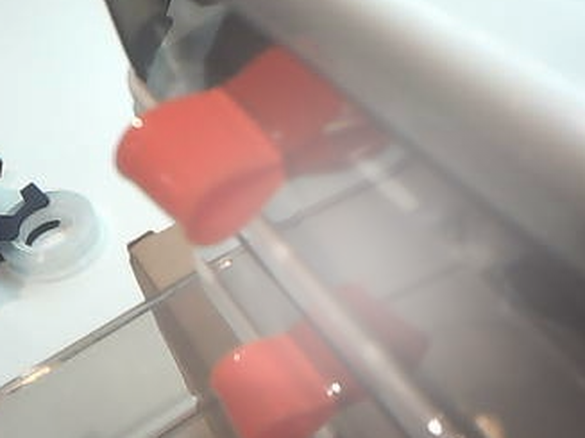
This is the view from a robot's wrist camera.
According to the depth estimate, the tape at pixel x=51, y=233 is 16 inches from the camera.
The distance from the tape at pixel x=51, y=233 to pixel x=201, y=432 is 6 inches.
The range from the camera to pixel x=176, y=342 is 9 inches.
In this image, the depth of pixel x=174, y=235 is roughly 10 inches.
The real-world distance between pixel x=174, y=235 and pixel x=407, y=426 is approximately 7 inches.
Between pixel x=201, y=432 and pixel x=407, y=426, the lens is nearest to pixel x=407, y=426.
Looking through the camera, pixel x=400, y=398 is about 4 inches away.
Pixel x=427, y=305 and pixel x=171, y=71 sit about 2 inches from each other.
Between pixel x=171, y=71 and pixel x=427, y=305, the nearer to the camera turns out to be pixel x=427, y=305.
